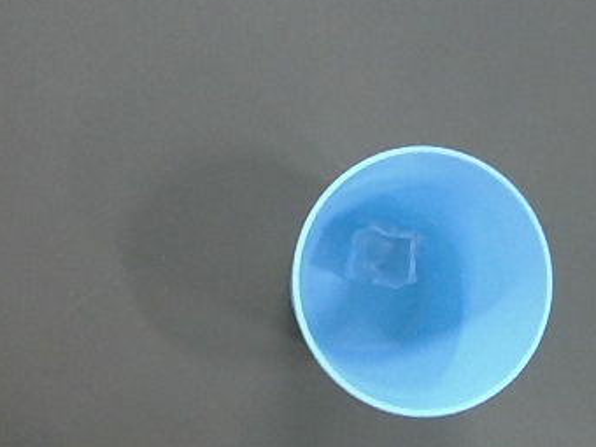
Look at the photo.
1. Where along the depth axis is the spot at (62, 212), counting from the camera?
From the viewpoint of this photo, the spot at (62, 212) is 29.7 cm away.
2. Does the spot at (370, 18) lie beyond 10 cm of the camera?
Yes.
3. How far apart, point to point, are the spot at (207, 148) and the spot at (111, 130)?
The spot at (207, 148) and the spot at (111, 130) are 3.5 cm apart.
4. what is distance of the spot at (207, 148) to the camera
The distance from the camera to the spot at (207, 148) is 30.7 cm.
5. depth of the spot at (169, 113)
The spot at (169, 113) appears at a camera distance of 30.6 cm.
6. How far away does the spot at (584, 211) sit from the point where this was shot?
The range from the camera to the spot at (584, 211) is 32.7 cm.
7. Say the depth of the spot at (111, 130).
Looking through the camera, the spot at (111, 130) is about 30.2 cm away.
